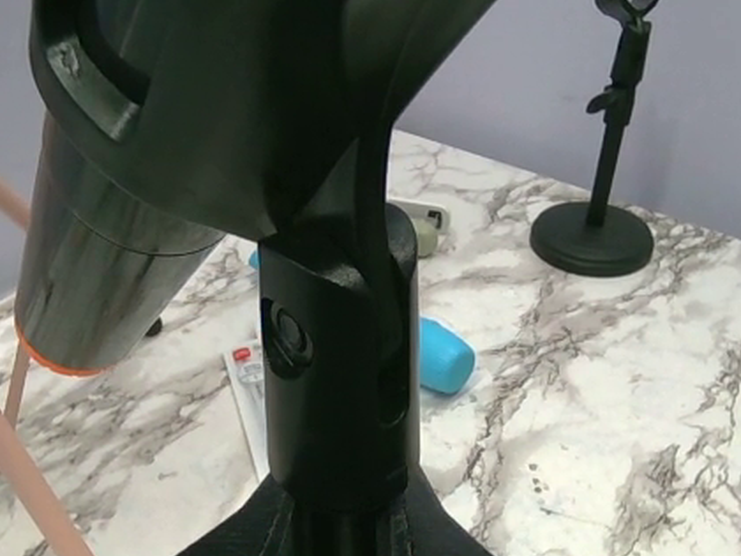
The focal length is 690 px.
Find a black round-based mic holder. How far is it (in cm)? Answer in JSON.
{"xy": [614, 249], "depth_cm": 61.6}
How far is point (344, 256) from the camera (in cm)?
9.2
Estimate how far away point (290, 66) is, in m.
0.073
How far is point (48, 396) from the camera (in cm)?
50.5
